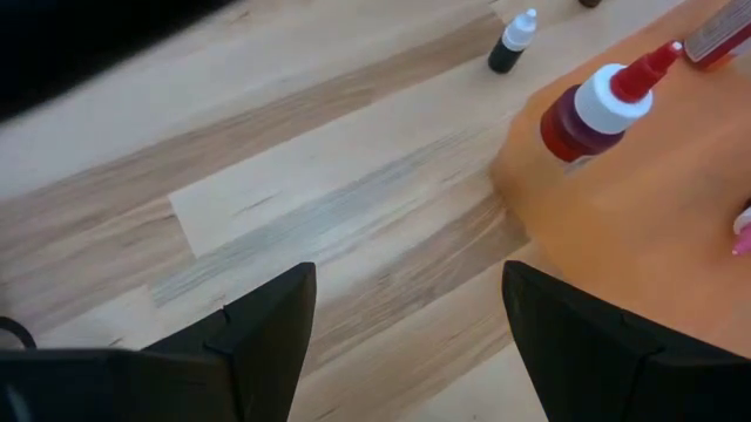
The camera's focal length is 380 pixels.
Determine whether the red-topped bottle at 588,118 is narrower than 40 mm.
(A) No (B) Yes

(B) Yes

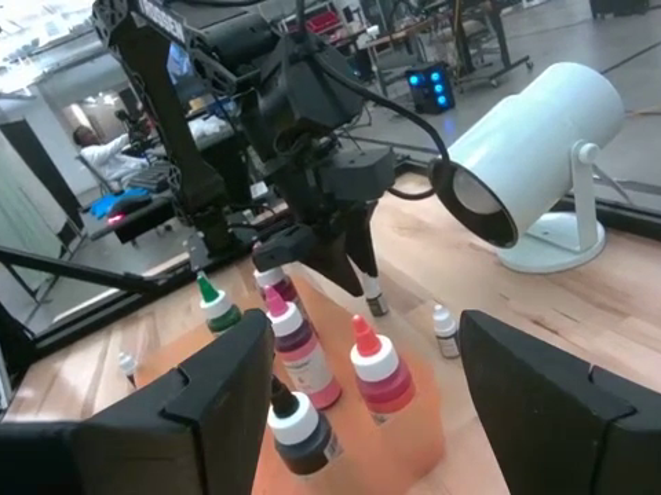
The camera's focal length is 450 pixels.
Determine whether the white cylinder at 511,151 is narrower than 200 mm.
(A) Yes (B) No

(A) Yes

